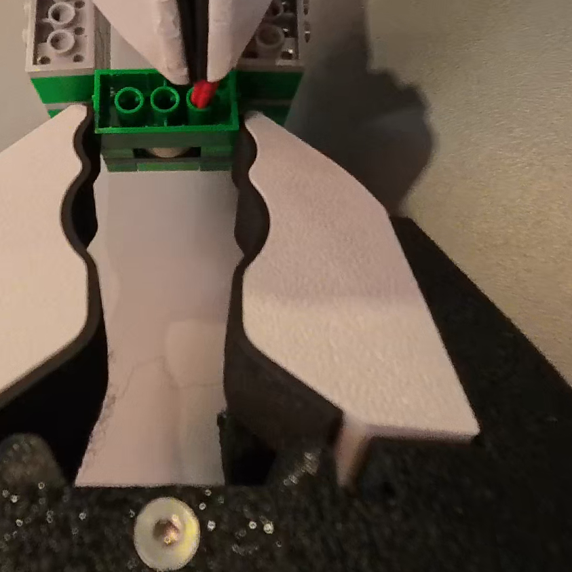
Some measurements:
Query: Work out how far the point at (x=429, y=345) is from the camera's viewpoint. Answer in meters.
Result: About 0.082 m
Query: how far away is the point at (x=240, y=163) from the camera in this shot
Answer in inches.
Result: About 4.4 in
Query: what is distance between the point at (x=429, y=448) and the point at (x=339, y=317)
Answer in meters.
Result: About 0.018 m
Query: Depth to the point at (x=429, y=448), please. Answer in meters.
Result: About 0.072 m
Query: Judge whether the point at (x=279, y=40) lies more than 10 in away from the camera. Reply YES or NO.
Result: NO
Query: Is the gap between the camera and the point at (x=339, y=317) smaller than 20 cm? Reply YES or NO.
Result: YES
